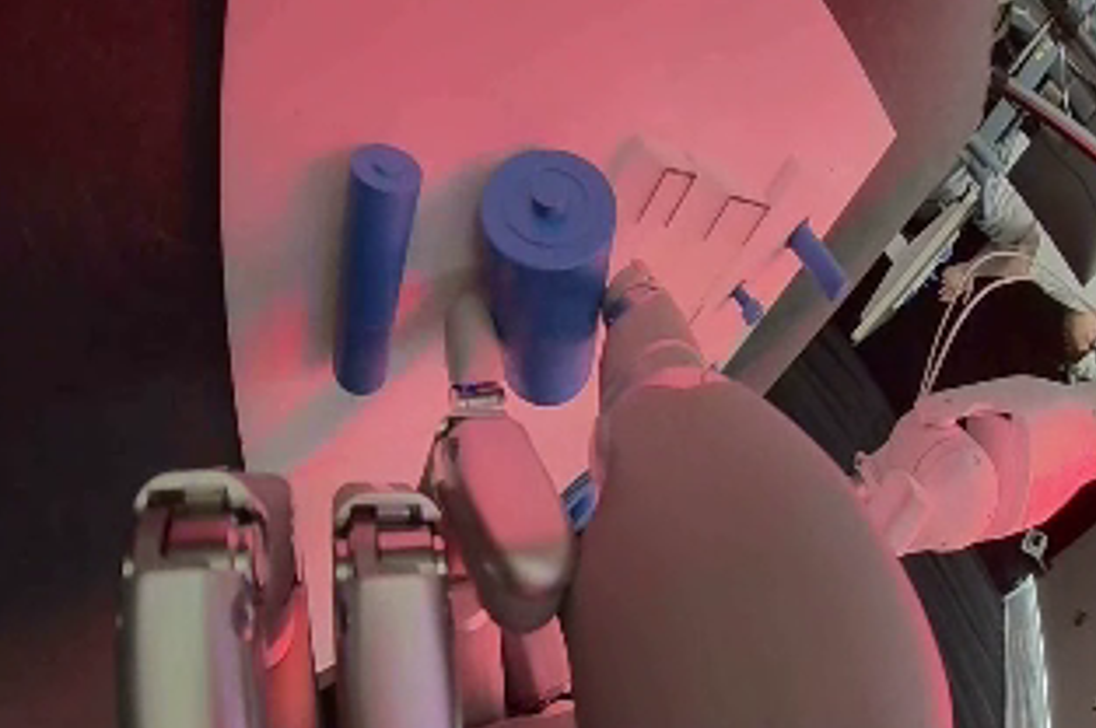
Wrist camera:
Prompt: Not the length, the width: how wide is the cylinder @ [544, 218]? A rough figure will do.
Response: 3 cm

Prompt: Give me the range from the camera to the cylinder @ [544, 218]. A rough figure will do.
Response: 10 cm

